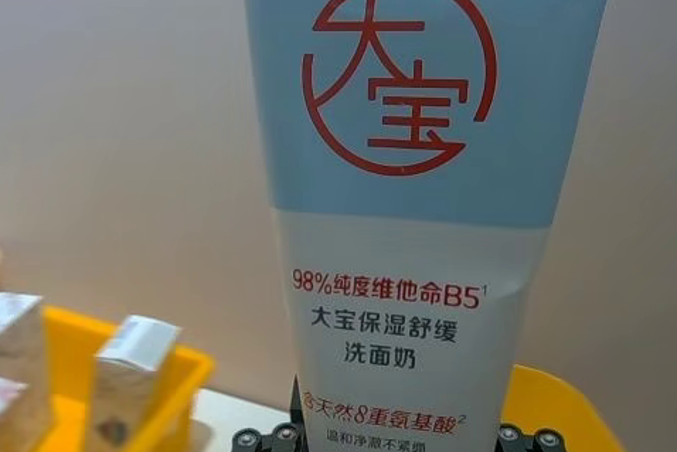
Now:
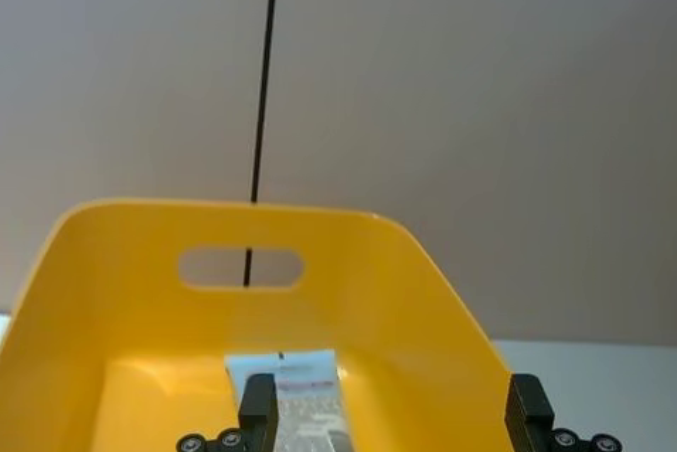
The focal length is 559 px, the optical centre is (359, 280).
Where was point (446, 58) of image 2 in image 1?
[628, 256]
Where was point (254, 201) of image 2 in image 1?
hidden
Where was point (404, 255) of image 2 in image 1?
[574, 410]
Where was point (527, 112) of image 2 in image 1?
out of view
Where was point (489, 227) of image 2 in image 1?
[649, 400]
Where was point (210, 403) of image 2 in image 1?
out of view
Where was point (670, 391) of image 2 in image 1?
out of view
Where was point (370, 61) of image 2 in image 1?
[565, 251]
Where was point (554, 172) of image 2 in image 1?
out of view
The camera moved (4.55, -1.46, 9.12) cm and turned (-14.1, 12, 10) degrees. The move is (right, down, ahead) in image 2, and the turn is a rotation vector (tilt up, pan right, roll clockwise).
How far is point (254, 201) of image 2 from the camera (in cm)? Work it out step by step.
Same point in image 1: hidden, so can't triangulate
Depth by eye ≈ 37.7 cm
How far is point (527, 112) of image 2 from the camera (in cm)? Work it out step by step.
Same point in image 1: out of view, so can't triangulate
Depth by eye ≈ 36.7 cm
